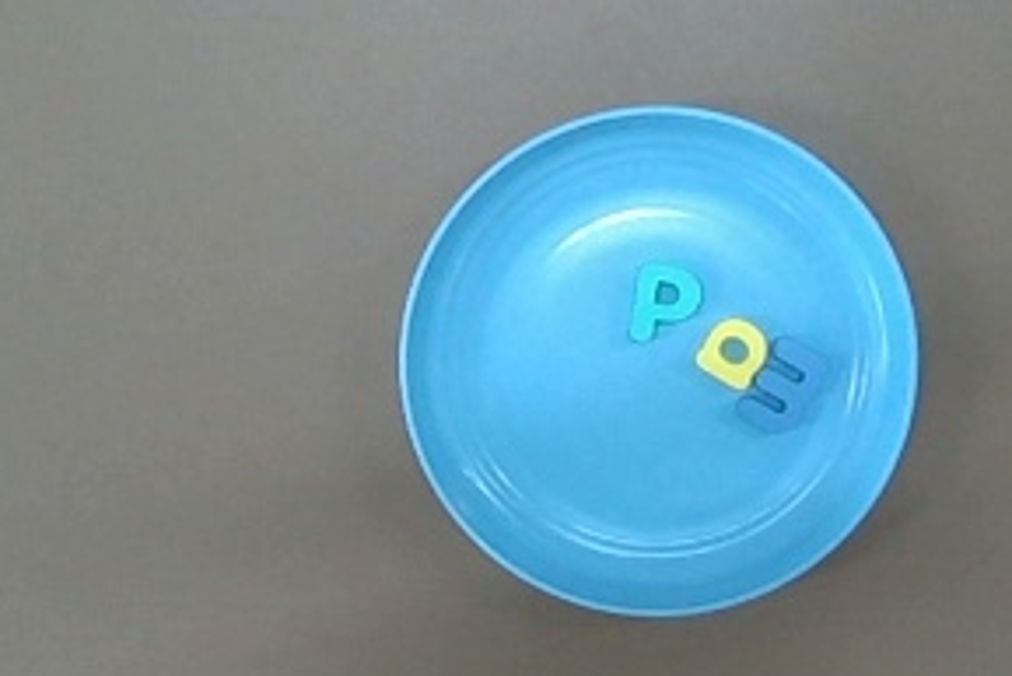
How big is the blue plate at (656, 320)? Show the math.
Real size ≈ 19.7 cm
Edge pixels: (400, 362), (915, 362)
Size in pixels = 915 - 400 = 515 px
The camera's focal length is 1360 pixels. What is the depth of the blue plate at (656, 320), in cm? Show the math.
Depth = focal length * real size / size in pixels = 1360 * 19.7 / 515 = 52.0 cm
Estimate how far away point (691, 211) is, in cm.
52.7
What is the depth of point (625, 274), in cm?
53.2
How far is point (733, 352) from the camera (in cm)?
53.3
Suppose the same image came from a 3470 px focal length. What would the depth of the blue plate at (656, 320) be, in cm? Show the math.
Depth = focal length * real size / size in pixels = 3470 * 19.7 / 515 = 132.7 cm
